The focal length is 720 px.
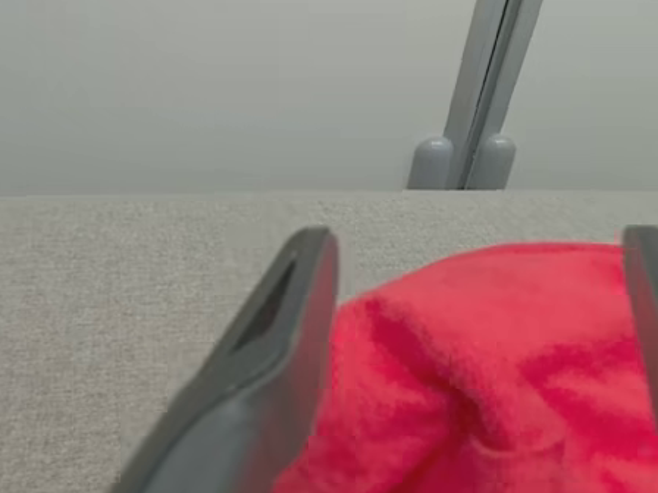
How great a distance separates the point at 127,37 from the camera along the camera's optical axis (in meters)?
0.572

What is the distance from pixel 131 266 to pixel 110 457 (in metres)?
0.099

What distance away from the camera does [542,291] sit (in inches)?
6.49

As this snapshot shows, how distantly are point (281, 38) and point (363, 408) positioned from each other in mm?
483

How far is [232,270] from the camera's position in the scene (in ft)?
1.100

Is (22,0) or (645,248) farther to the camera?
(22,0)

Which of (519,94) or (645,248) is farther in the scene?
(519,94)

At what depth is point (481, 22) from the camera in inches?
24.11

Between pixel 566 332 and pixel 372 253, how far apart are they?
20.5 centimetres

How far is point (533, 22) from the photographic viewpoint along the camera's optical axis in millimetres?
629

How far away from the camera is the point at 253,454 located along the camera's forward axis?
0.079 metres

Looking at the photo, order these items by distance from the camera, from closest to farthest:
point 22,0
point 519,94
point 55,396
point 55,396
point 22,0
point 519,94

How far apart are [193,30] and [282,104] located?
9.8cm

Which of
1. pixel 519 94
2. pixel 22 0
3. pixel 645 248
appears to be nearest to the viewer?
pixel 645 248

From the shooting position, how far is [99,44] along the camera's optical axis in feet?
1.878

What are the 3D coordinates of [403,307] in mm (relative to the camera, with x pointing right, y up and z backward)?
(16, -13, -161)

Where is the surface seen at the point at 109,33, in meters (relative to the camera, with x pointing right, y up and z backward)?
(-0.160, 0.159, -0.567)

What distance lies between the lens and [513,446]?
0.132 meters

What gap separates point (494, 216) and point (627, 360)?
0.245m

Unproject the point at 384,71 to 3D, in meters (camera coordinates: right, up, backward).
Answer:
(0.046, 0.152, -0.627)

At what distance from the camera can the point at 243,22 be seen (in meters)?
0.577

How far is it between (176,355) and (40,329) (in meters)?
0.052
